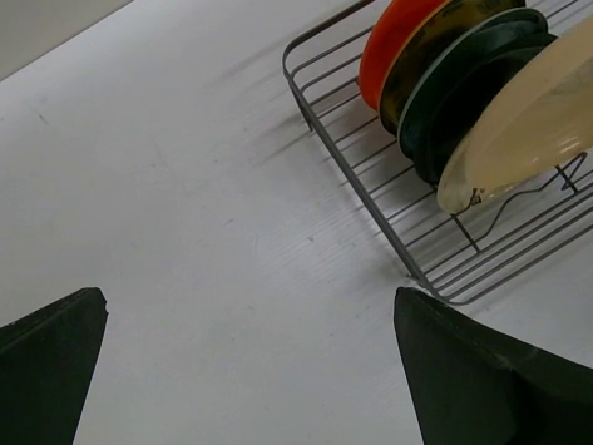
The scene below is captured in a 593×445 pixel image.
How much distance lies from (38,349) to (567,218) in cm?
50.2

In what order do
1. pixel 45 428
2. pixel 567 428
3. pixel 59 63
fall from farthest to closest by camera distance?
1. pixel 59 63
2. pixel 45 428
3. pixel 567 428

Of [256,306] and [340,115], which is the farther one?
[340,115]

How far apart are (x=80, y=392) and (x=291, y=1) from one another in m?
0.506

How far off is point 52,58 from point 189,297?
30.5 cm

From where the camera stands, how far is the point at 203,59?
525 mm

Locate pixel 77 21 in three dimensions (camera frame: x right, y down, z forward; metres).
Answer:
(-0.233, -0.213, 0.513)

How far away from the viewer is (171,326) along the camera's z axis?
1.504 ft

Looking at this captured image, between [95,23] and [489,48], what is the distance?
1.320 feet

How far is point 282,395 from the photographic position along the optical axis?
0.446 metres

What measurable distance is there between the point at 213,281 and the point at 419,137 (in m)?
0.228

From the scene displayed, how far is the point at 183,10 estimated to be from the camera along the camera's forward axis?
1.764 feet

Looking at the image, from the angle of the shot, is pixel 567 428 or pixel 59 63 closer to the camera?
pixel 567 428

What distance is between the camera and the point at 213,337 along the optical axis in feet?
1.499

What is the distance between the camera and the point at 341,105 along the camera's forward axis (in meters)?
0.511

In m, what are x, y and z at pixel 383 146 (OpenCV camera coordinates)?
(0.086, -0.076, 0.503)

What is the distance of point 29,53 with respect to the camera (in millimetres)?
508

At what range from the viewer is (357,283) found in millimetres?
472

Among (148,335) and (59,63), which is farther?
(59,63)

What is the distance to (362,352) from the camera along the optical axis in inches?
17.99

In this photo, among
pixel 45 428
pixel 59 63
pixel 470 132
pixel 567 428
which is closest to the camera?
pixel 567 428

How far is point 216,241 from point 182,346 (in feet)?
0.348

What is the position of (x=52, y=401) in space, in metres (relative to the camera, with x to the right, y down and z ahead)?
(-0.058, 0.042, 0.110)
